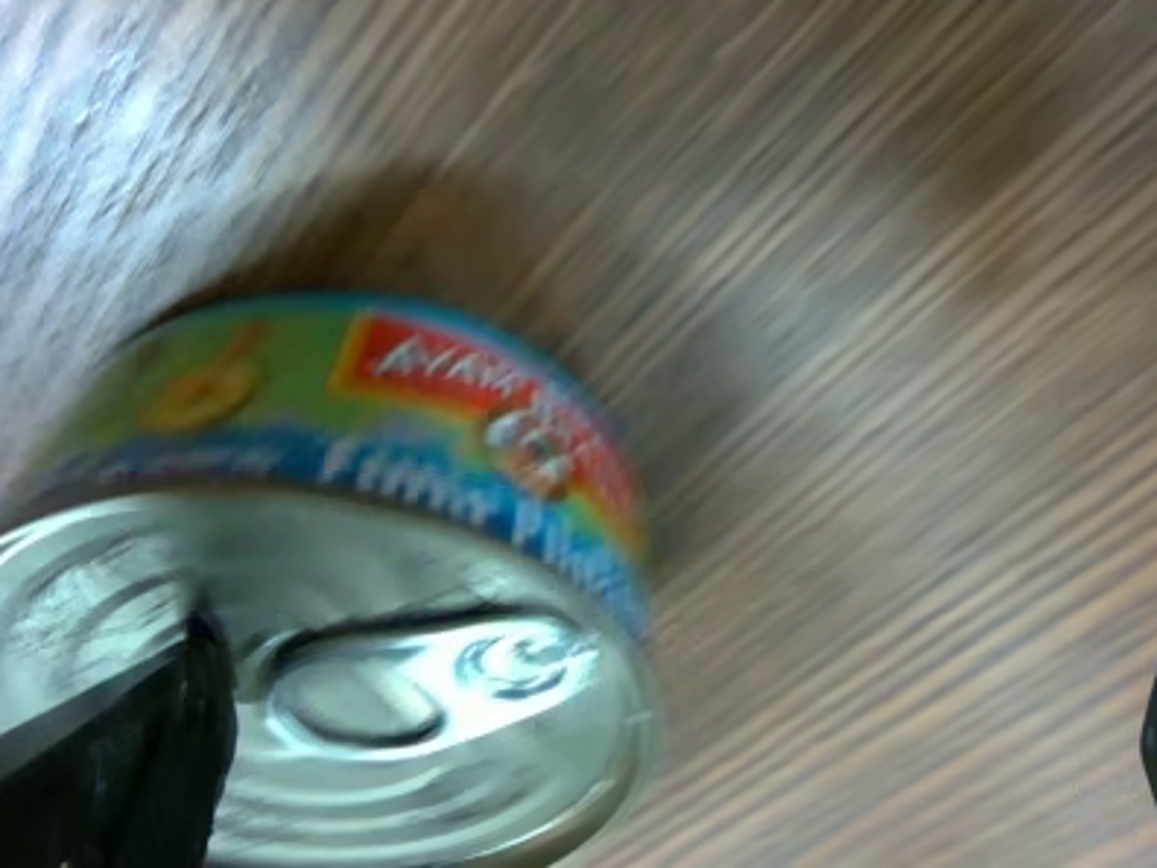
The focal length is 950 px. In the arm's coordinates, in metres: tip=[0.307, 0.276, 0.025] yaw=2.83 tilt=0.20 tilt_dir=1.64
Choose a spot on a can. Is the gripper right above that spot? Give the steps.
Can: pixel (331, 460)
Spot straight below the gripper: (669, 448)
Error right in the image ≈ -0.032 m
Error up in the image ≈ 0.024 m
Image right, in the arm's axes = (cos(yaw), sin(yaw)) = (cos(2.83), sin(2.83)) = (-0.952, 0.307)
Image up, in the arm's axes = (-sin(yaw), cos(yaw)) = (-0.307, -0.952)
Move = error right × image right + error up × image up = -0.032 × (-0.952, 0.307) + 0.024 × (-0.307, -0.952) = (0.023, -0.033) m
Target = tip + move = (0.307, 0.276) + (0.023, -0.033) = (0.330, 0.243) m
Length of the move = √(0.023² + (-0.033)²) = 0.040 m
Lined up (within 0.02 m)? 0.040 ≥ 0.02, so no
